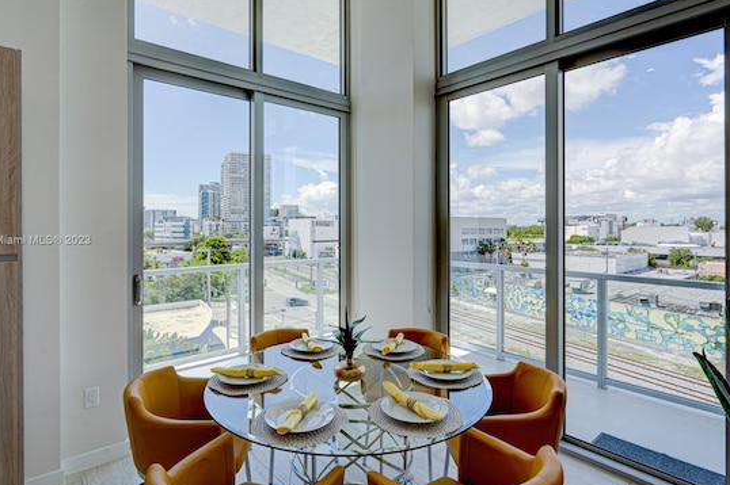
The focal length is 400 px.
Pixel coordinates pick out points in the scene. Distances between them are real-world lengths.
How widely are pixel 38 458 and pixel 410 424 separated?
2281 millimetres

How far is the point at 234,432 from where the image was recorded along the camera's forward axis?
1453mm

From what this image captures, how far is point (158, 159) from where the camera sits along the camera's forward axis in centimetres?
292

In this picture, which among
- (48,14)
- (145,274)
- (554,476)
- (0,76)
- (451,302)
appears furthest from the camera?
(451,302)

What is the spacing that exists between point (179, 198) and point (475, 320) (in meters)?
2.59

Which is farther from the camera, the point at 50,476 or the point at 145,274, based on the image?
the point at 145,274

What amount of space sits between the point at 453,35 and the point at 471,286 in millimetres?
2208

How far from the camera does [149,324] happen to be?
2887 millimetres

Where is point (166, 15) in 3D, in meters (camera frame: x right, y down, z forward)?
(-1.49, -1.69, 2.95)

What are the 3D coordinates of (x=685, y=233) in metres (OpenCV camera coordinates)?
(1.83, -0.05, 2.37)

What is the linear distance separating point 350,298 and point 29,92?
2.95 meters

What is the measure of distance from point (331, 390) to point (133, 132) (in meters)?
2.26

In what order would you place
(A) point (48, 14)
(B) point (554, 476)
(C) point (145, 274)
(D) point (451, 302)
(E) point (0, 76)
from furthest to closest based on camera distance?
(D) point (451, 302) → (C) point (145, 274) → (A) point (48, 14) → (E) point (0, 76) → (B) point (554, 476)

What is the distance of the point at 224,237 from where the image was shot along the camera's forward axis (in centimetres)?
325

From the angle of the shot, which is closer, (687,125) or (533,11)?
(687,125)

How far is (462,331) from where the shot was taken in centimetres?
358

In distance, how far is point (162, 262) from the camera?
2927mm

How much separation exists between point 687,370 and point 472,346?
1.45m

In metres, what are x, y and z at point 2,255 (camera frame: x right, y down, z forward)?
(-1.75, 0.06, 1.87)

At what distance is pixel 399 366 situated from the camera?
219cm

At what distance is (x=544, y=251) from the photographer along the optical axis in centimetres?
293

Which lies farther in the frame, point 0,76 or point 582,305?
point 582,305

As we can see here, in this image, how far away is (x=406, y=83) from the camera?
11.5 ft
